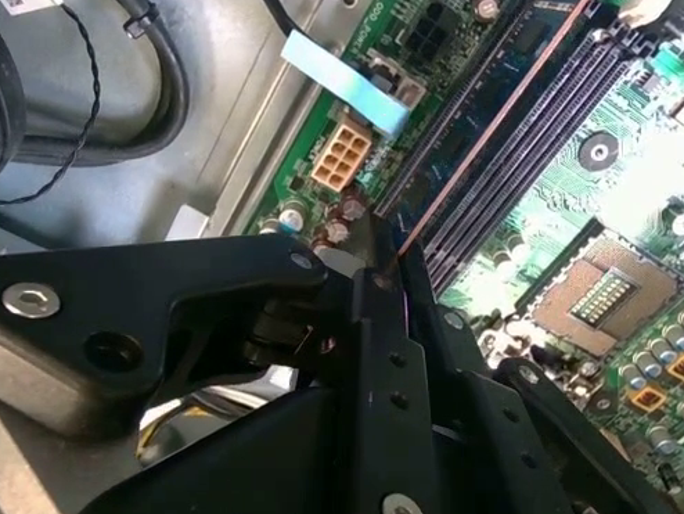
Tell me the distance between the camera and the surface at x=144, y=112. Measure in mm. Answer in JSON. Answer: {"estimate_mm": 179}
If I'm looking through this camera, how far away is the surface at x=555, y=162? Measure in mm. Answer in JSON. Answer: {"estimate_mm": 165}
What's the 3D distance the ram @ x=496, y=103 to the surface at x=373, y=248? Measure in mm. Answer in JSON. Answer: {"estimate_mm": 51}
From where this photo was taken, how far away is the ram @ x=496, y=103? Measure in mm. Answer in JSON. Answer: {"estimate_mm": 145}
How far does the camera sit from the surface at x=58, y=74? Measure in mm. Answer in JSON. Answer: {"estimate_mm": 173}
